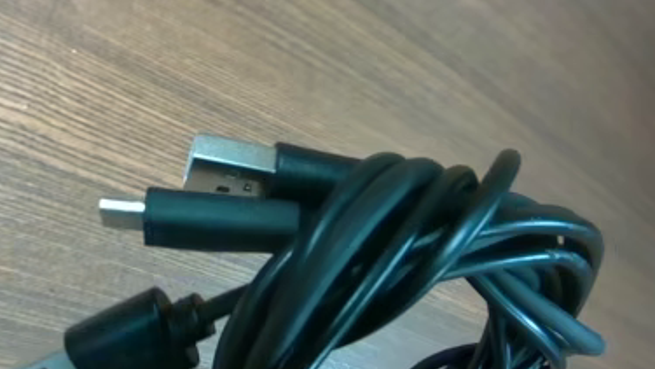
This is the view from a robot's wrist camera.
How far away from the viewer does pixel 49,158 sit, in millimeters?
about 220 mm

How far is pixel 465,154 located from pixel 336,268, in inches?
about 12.6 in

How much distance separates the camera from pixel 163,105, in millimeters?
about 255 mm

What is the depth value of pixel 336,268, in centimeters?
about 8.5 cm

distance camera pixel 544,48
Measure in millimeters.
about 465 mm

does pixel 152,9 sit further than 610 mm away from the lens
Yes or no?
no

